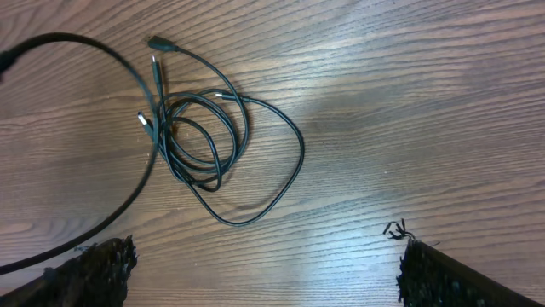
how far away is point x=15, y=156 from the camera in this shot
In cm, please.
40.9 centimetres
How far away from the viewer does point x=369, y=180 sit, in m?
0.300 metres
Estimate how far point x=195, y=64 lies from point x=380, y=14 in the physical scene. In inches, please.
7.8 inches
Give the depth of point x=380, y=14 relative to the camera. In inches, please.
10.3 inches
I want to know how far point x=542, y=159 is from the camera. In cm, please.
25.8 centimetres
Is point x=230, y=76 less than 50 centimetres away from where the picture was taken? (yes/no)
Yes
